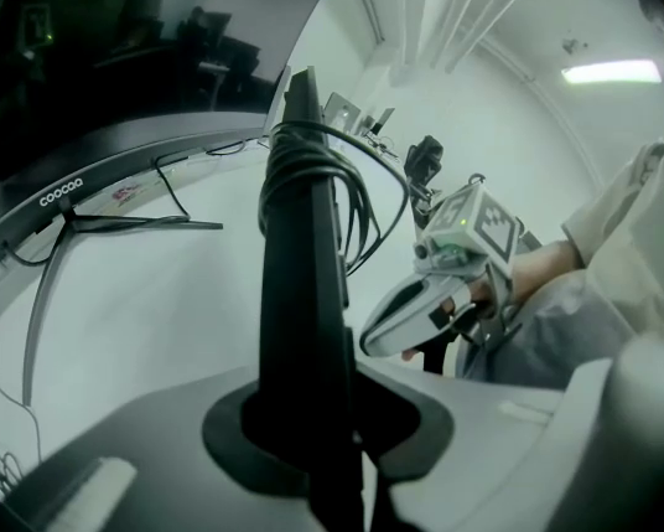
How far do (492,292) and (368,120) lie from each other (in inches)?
93.20

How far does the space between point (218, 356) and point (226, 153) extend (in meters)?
0.470

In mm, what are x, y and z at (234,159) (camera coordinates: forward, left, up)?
(391, 240, 268)

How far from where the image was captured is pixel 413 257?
0.472m

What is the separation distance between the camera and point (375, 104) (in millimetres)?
1798

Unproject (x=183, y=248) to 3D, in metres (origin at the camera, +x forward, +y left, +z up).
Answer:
(0.200, 0.192, 0.022)

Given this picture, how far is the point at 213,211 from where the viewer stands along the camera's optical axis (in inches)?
10.32

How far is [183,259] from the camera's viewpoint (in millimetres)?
193

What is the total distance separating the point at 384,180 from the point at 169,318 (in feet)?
3.176

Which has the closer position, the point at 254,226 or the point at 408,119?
the point at 254,226

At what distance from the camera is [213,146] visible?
345 mm

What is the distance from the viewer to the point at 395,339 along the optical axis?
143 mm

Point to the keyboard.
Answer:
(301, 257)

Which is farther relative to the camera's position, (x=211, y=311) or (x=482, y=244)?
(x=211, y=311)

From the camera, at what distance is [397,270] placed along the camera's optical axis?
396mm

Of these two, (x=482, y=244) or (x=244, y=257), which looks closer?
(x=482, y=244)

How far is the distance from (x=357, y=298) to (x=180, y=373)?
24.9 centimetres

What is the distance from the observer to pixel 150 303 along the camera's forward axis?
14.5 centimetres
